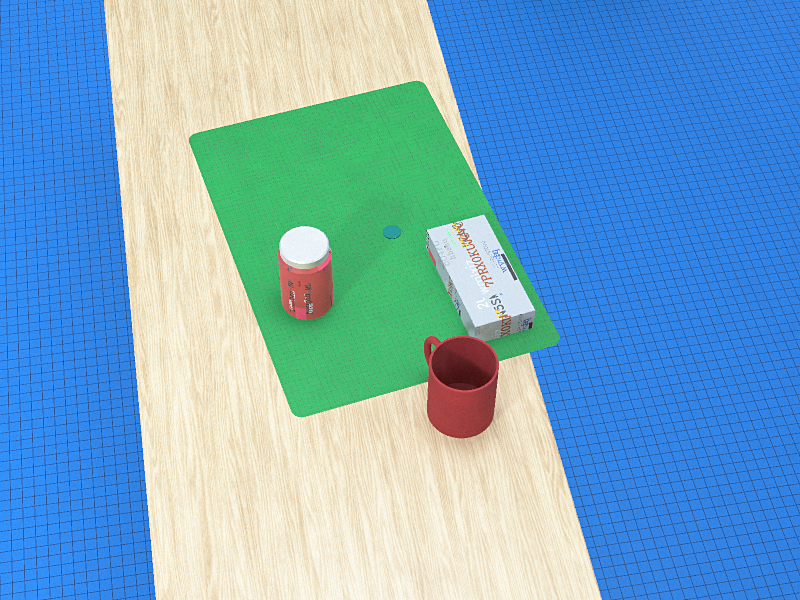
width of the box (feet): 0.3
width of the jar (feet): 0.2
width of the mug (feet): 0.3
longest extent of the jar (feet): 0.4
